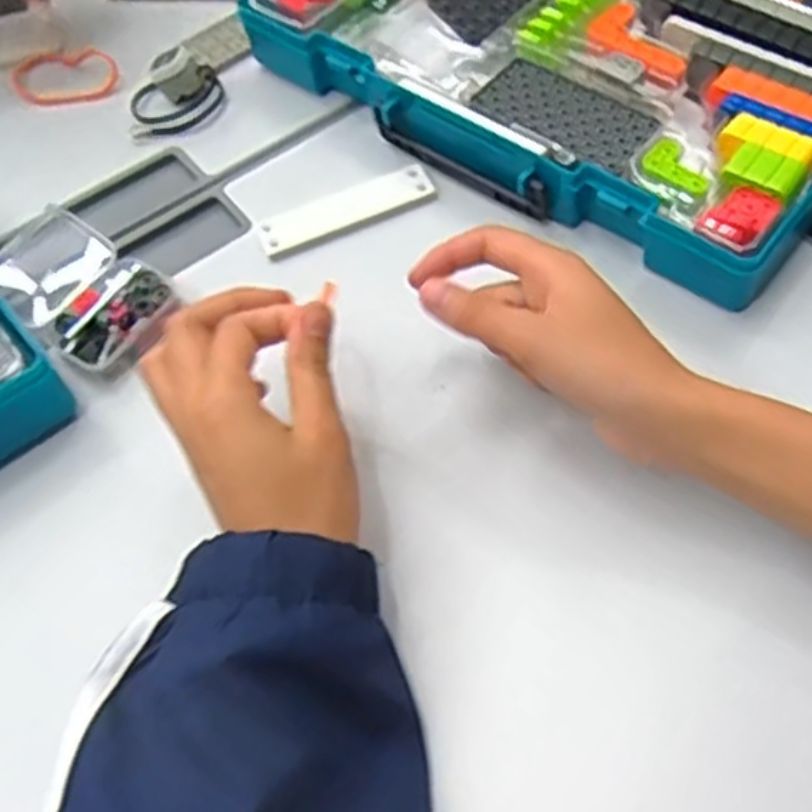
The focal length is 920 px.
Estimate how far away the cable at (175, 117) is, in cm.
56.8
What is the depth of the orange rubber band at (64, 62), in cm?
59.1
